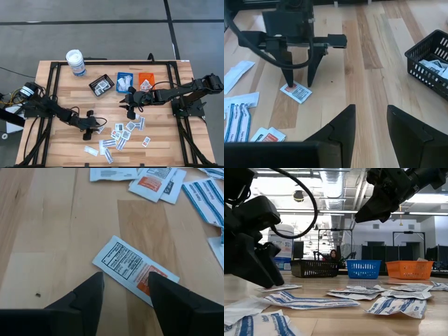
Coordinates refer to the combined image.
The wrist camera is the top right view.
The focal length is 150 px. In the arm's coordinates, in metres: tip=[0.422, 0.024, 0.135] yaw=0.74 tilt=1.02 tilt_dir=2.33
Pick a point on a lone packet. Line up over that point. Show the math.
Lone packet: at (297, 92)
Where the gripper would land: (366, 155)
Error right in the image ≈ -0.130 m
Error up in the image ≈ 0.109 m
Image right, in the arm's axes = (cos(yaw), sin(yaw)) = (cos(0.74), sin(0.74)) = (0.738, 0.674)
Image up, in the arm's axes = (-sin(yaw), cos(yaw)) = (-0.674, 0.738)
Move = error right * image right + error up * image up = -0.130 * (0.738, 0.674) + 0.109 * (-0.674, 0.738) = (-0.169, -0.007) m
New position = tip + move = (0.422, 0.024) + (-0.169, -0.007) = (0.253, 0.017) m
Distance to move = sqrt((-0.169)^2 + (-0.007)^2) = 0.169 m
Lined up before moving (within 0.02 m)? 0.169 >= 0.02, so no
